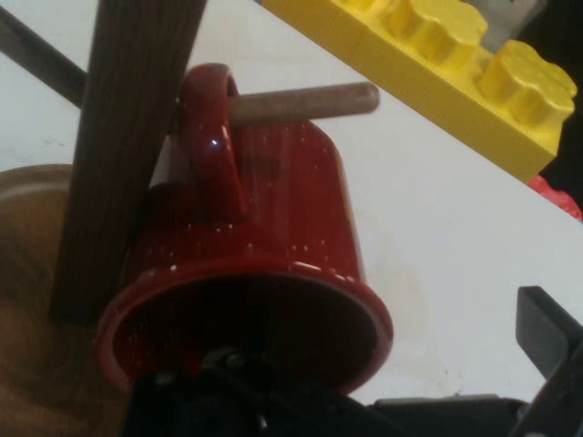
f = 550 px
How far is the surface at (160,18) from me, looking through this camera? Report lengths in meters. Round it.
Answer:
0.13 meters
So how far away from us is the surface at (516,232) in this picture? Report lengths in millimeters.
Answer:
436 millimeters
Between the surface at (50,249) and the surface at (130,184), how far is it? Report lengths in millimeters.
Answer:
107 millimeters
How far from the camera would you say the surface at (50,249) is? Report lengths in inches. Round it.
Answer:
10 inches
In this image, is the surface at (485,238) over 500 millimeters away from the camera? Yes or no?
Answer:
no
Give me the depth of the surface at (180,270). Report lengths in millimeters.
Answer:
153 millimeters
